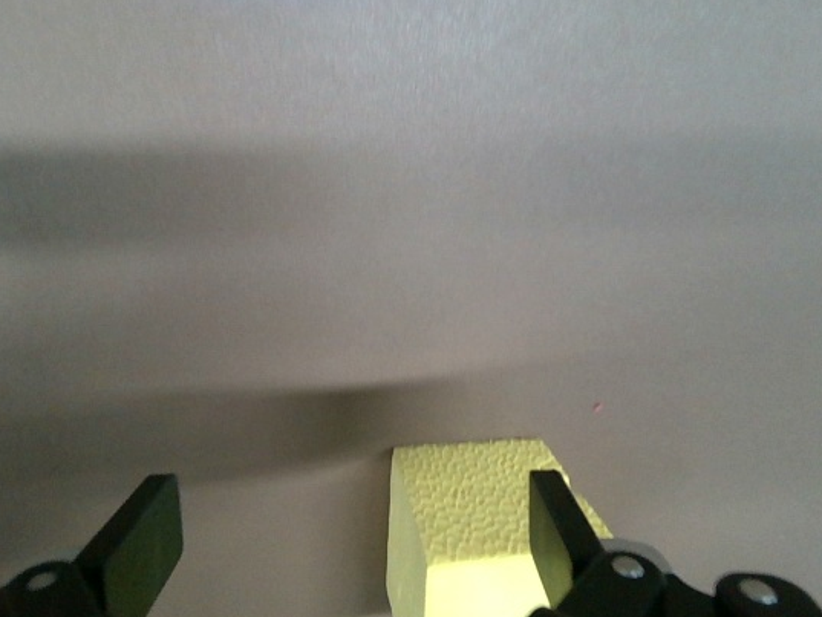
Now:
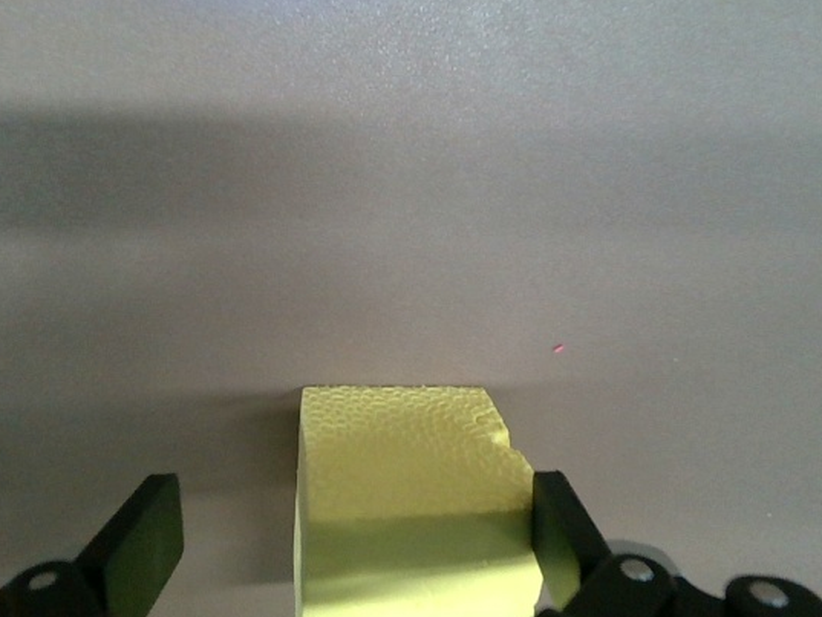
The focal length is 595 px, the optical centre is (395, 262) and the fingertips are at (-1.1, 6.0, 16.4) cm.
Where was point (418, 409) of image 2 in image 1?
[492, 463]
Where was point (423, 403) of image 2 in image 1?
[494, 456]
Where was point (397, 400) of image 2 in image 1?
[472, 455]
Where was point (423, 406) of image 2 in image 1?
[495, 459]
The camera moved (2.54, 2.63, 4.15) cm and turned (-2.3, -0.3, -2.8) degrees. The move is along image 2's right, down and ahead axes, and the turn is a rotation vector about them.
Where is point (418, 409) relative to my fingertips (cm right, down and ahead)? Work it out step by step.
Match in image 1: (492, 463)
Lens distortion: small
Without the rotation = (492, 463) rotated by (2.3, 0.3, 2.8) degrees = (485, 441)
Parallax in x = 485 − 418 = 67 px
Pixels from centre = 485 − 395 = 90 px
Depth = (focal length × move right − pixels from centre × move ahead) ÷ parallax = (595 × 2.54 − 90 × 4.15) ÷ 67 = (1511.3 − 373.5) ÷ 67 = 1137.8 ÷ 67 = 17.0 cm
Right of the camera = (x − centre x) × depth ÷ focal length = (418 − 395) × 17.0 ÷ 595 = 0.7 cm
Down from the camera = (y − centre y) × depth ÷ focal length = (409 − 262) × 17.0 ÷ 595 = 4.2 cm
From the fingertips = (right, down, depth) − fingertips = (0.7, 4.2, 17.0) − (-1.1, 6.0, 16.4) = (1.8, -1.8, 0.6) cm
Would the fingertips close on that exact spot? maybe
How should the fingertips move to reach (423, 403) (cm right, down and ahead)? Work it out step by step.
Match in image 1: (494, 456)
Lens distortion: small
Without the rotation = (494, 456) rotated by (2.3, 0.3, 2.8) degrees = (487, 435)
Parallax in x = 487 − 423 = 64 px
Pixels from centre = 487 − 395 = 92 px
Depth = (focal length × move right − pixels from centre × move ahead) ÷ parallax = (595 × 2.54 − 92 × 4.15) ÷ 64 = (1511.3 − 381.8) ÷ 64 = 1129.5 ÷ 64 = 17.6 cm
Right of the camera = (x − centre x) × depth ÷ focal length = (423 − 395) × 17.6 ÷ 595 = 0.8 cm
Down from the camera = (y − centre y) × depth ÷ focal length = (403 − 262) × 17.6 ÷ 595 = 4.2 cm
From the fingertips = (right, down, depth) − fingertips = (0.8, 4.2, 17.6) − (-1.1, 6.0, 16.4) = (1.9, -1.8, 1.2) cm
Would the fingertips close on that exact spot? maybe
